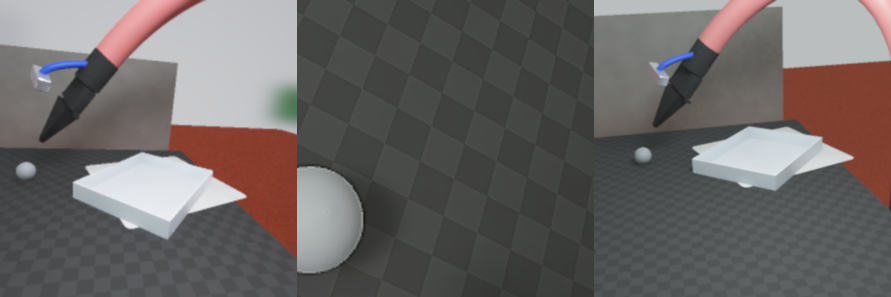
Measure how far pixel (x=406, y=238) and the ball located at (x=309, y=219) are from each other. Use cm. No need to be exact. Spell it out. seven centimetres
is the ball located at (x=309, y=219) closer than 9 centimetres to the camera no
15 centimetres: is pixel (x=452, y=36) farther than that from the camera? yes
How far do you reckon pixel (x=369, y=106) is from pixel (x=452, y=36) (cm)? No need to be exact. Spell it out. seven centimetres
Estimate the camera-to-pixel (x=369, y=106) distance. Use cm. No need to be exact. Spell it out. twenty-six centimetres
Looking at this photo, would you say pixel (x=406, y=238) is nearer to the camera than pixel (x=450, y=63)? yes
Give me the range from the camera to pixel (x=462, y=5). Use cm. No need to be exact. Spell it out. thirty centimetres
